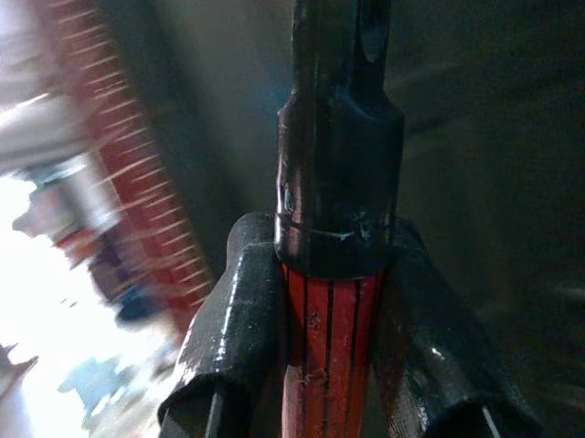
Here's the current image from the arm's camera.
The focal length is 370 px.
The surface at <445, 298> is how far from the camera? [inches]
About 2.5 inches.
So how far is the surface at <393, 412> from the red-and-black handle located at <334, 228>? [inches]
About 1.3 inches, straight-line.
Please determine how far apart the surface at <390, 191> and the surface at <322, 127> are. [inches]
Roughly 0.6 inches in a straight line.
